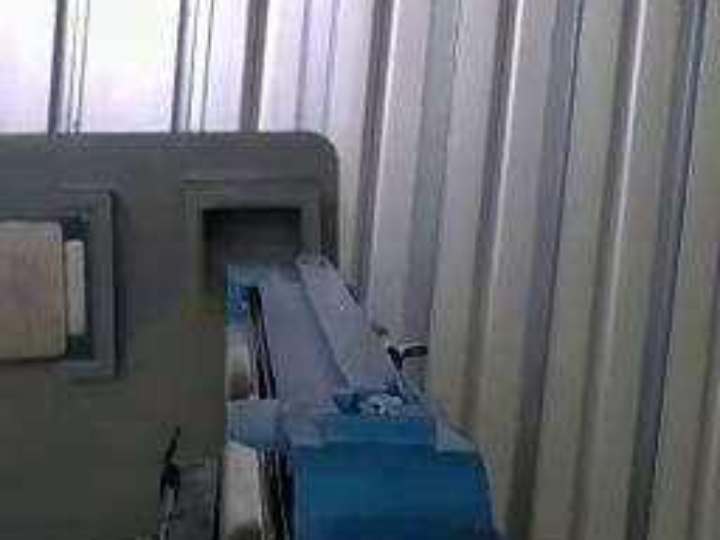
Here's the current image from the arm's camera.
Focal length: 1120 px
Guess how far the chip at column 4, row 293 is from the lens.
33 cm.
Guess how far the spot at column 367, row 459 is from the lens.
12 cm.
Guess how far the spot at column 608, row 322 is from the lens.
38 cm.
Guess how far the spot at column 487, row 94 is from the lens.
36 cm.
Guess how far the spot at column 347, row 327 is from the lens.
18 cm.
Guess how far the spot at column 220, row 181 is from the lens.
34 cm.
